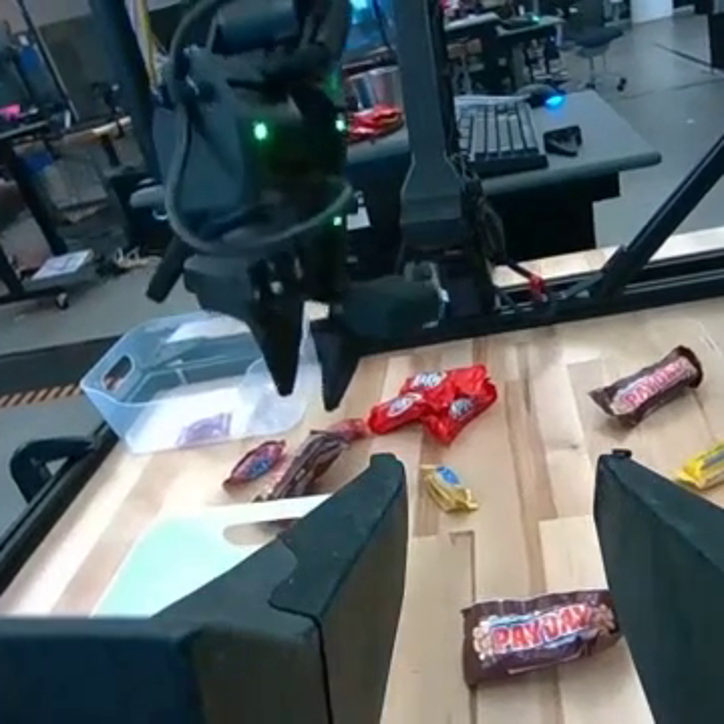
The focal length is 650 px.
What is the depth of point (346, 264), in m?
0.43
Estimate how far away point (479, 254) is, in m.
0.65
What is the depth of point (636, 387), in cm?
51.2
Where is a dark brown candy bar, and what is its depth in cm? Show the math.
Position in the image: (529, 634)
Edge pixels: (529, 601), (544, 665)
Apparent span = sqrt((544 - 529)**2 + (665 - 601)**2) = 66 px
Physical span ~ 3.2 cm
Depth = focal length * physical span / apparent span = 650 * 3.2 / 66 = 31.5 cm
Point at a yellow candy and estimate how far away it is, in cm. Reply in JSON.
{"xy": [449, 493], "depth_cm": 46.7}
